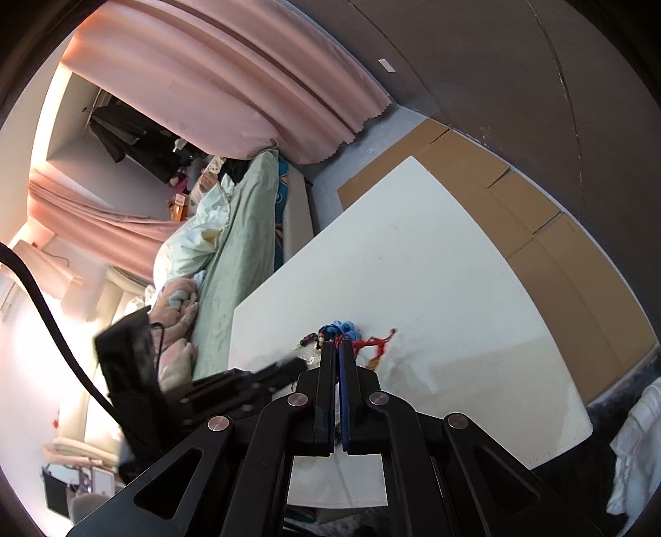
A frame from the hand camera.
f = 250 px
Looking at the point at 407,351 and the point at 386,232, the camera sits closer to the point at 407,351.
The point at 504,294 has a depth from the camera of one hundred fifty-nine millimetres.
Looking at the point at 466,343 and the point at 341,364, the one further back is the point at 466,343.
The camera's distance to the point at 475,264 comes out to one hundred eighty-seven millimetres.
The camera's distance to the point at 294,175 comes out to one thousand four hundred forty-one millimetres.
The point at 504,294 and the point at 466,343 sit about forty-seven millimetres from each other.
